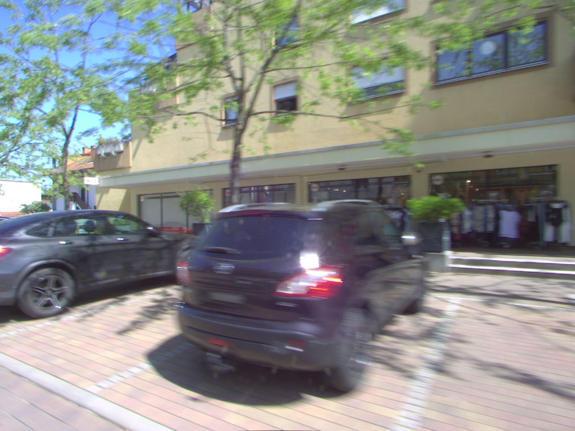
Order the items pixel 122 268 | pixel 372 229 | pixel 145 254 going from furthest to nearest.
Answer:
1. pixel 145 254
2. pixel 122 268
3. pixel 372 229

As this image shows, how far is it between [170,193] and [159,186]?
775 mm

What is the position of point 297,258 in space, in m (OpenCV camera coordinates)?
(0.08, 0.33, 2.82)

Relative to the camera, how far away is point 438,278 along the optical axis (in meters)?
7.71

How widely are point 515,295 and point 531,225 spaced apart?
424 centimetres

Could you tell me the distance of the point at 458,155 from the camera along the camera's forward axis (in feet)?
33.4

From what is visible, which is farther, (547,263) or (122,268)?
(547,263)

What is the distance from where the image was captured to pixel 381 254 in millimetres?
3422

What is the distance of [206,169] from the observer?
1404 centimetres

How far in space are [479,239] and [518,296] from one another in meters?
4.82

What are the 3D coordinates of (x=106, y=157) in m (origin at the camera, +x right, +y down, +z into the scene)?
(-10.88, -3.37, 20.93)

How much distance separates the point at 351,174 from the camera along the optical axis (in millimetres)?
13013

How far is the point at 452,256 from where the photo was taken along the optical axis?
29.0 feet

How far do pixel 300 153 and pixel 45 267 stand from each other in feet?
34.2

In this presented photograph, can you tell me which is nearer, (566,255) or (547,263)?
(547,263)

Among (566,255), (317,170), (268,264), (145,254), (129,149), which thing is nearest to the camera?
(268,264)

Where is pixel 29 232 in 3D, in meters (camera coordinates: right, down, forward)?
(-3.91, 0.25, 5.23)

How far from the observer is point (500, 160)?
35.1 ft

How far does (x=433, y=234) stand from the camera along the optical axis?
8483mm

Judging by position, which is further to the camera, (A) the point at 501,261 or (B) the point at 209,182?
(B) the point at 209,182

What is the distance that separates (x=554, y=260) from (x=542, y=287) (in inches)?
75.4

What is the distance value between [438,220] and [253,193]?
31.5ft

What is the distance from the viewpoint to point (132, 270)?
6.46 metres
